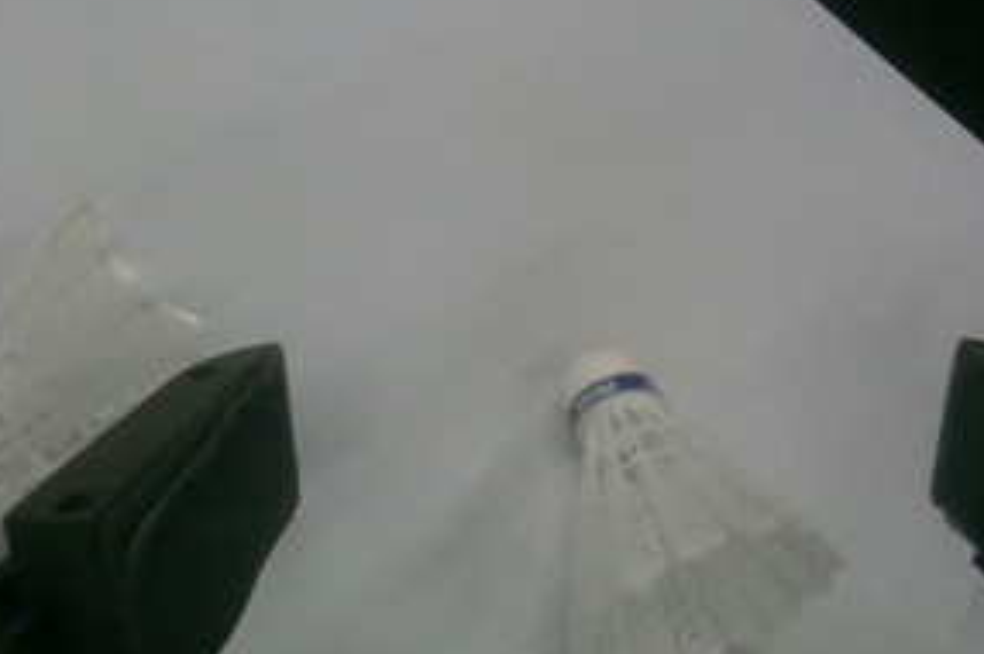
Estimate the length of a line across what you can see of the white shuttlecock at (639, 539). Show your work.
Physical size ≈ 5.3 cm
Edges: (572, 610), (719, 456)
Size in the image = sqrt((719 - 572)^2 + (610 - 456)^2) = 213 px
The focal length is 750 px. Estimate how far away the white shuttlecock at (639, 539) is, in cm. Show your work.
Distance = focal length * physical size / size in the image = 750 * 5.3 / 213 = 18.7 cm
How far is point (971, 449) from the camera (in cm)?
8.2
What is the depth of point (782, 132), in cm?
32.9
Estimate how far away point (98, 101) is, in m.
0.220
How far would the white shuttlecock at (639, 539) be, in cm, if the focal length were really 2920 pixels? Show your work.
Distance = focal length * physical size / size in the image = 2920 * 5.3 / 213 = 72.7 cm
